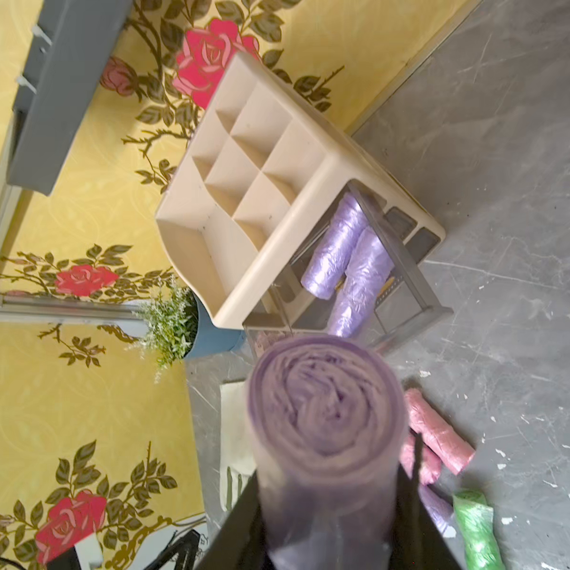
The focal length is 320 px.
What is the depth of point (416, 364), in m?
0.45
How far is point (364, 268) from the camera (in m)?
0.29
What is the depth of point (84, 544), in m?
0.62
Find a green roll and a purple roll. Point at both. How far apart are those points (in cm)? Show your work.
Green roll: at (470, 503), depth ≈ 35.9 cm
Purple roll: at (327, 414), depth ≈ 6.6 cm
Difference in the image plane ≈ 25.9 cm
Depth difference = 35.9 − 6.6 = 29.3 cm
Distance = √(difference in the image plane² + depth difference²) = √(25.9² + 29.3²) = 39.1 cm
